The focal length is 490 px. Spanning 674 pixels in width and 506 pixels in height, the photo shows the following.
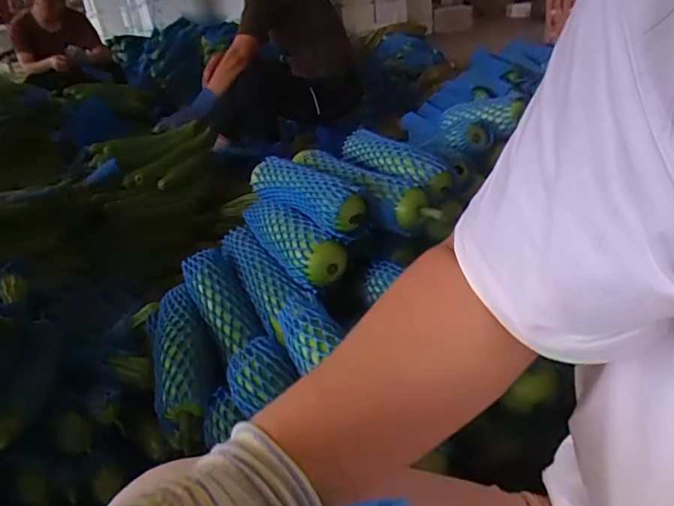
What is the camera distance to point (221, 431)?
1.719ft

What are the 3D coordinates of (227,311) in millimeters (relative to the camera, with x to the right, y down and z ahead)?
(-141, 75, 636)

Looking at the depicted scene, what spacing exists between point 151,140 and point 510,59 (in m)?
0.97

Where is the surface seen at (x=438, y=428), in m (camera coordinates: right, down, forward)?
(0.056, 0.097, 0.273)

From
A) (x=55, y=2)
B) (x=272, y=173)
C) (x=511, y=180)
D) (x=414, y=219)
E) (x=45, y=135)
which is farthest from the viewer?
(x=55, y=2)

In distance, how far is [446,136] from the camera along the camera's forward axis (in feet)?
2.62

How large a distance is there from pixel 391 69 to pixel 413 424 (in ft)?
8.47

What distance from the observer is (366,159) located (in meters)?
0.74

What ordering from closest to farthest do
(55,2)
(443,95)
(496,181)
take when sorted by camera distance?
(496,181)
(443,95)
(55,2)

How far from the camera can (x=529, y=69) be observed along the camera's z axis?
1.23m

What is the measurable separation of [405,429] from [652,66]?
0.20 m

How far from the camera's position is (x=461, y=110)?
85.9 cm

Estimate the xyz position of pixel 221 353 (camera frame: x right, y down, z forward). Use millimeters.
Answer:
(-144, 125, 613)

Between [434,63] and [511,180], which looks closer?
[511,180]

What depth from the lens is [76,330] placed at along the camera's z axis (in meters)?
0.76

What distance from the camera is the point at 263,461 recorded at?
0.751 ft

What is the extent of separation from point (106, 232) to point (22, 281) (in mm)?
416

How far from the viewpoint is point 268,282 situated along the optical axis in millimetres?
637

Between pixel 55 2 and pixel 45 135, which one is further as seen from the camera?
pixel 55 2

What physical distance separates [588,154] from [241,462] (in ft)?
0.64

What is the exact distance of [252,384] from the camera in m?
0.50

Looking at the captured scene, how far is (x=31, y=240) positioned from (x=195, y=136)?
20.98 inches

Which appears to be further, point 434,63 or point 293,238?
point 434,63
